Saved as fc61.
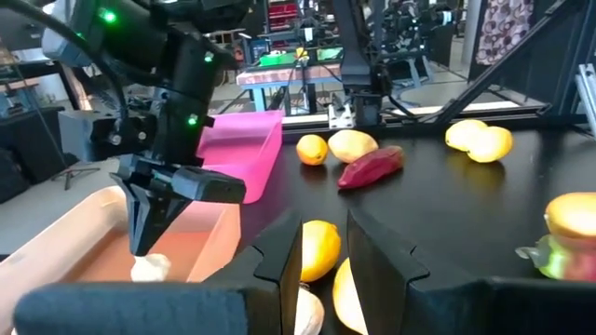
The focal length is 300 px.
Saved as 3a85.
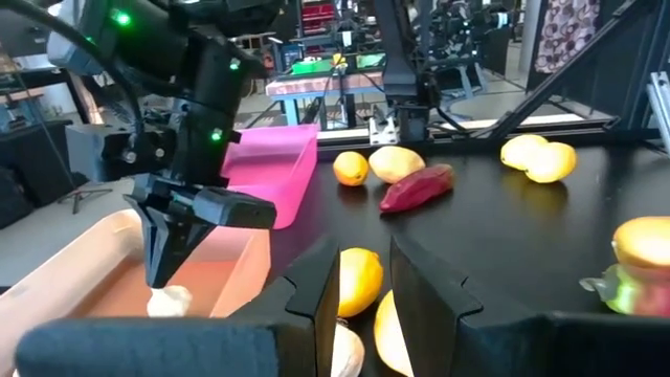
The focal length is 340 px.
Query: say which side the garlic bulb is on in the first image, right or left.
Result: Left.
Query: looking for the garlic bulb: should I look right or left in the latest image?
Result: Left.
